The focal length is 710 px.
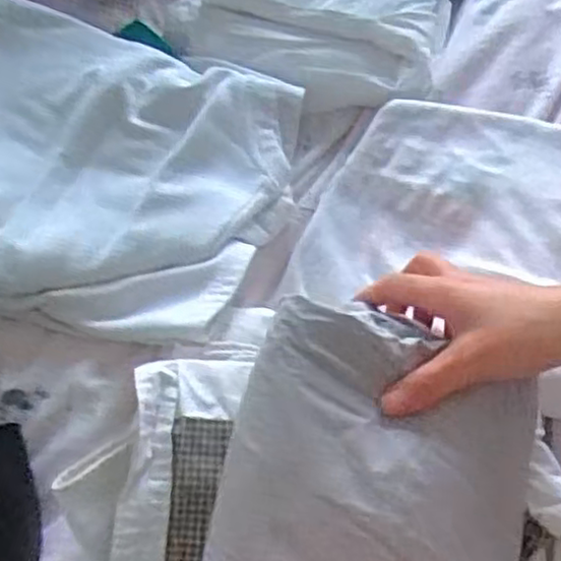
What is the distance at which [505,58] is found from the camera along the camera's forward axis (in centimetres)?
58.5

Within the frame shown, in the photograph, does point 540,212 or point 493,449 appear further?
point 540,212

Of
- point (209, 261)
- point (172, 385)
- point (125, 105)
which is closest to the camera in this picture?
point (172, 385)

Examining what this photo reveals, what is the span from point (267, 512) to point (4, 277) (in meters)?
0.249

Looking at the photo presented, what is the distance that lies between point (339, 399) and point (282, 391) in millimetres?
32

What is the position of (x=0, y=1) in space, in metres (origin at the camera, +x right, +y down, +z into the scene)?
(-0.227, -0.226, 0.566)

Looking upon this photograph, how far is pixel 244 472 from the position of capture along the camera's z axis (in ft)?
1.265

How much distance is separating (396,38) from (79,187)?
0.942 ft

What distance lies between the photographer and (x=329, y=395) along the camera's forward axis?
0.396 m

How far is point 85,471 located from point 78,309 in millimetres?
122

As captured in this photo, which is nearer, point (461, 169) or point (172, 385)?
point (172, 385)

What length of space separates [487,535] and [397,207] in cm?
24.6

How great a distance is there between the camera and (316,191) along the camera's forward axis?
22.58 inches

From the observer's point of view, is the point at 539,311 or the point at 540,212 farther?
the point at 540,212

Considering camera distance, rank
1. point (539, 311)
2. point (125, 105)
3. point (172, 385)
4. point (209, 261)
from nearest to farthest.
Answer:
point (539, 311), point (172, 385), point (209, 261), point (125, 105)

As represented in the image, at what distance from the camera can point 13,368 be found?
0.498 m

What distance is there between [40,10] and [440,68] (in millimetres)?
329

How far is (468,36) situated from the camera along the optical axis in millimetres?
605

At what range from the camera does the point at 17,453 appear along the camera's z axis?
476 millimetres

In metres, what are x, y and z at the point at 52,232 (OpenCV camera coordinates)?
(-0.164, -0.035, 0.504)

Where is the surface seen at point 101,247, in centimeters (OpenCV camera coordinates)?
(-12.7, -2.3, 49.8)

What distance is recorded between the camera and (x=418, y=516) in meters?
0.374

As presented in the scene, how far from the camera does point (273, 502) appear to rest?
380mm
